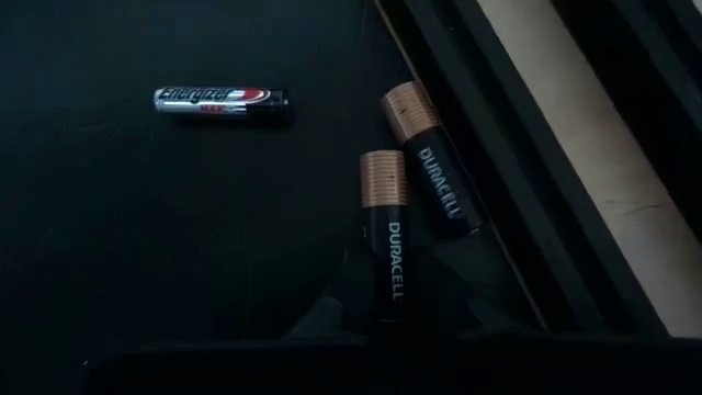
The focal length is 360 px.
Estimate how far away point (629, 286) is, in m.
0.087
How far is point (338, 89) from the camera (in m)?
0.114
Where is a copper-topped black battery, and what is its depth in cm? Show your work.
Position in the image: (434, 168)
Edges: (400, 86), (465, 234)
Apparent size = √((465 - 400)² + (234 - 86)²) = 162 px
Physical size ≈ 4.5 cm
Distance from the camera = focal length · physical size / apparent size = 360 · 4.5 / 162 = 10.0 cm
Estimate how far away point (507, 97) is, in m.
0.095
